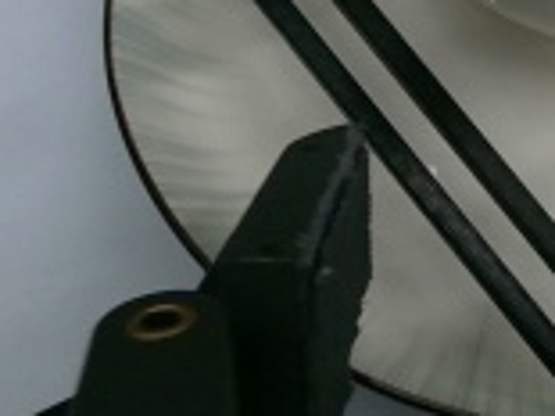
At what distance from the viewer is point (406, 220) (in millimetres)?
151

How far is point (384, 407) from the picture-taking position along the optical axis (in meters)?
0.14

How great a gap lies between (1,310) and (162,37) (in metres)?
0.06

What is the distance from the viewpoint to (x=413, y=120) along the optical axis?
0.16 meters

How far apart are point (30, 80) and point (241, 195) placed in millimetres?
67

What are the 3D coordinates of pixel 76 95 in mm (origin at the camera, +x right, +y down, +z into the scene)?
(-43, -26, 186)

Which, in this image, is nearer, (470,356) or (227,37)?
(470,356)

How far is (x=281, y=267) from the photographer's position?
0.07 m

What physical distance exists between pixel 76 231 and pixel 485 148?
87 mm

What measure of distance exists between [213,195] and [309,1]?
55 millimetres

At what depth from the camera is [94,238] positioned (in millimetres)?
170

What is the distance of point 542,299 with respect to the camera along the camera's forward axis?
0.14m

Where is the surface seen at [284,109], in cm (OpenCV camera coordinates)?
(0.2, -2.1, 16.6)

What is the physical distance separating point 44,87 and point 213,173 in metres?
0.06

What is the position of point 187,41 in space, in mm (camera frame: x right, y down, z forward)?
(-18, -34, 164)

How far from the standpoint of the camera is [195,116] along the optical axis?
0.516ft

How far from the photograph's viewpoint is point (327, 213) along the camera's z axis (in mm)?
78

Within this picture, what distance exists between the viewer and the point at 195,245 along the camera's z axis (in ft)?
0.43
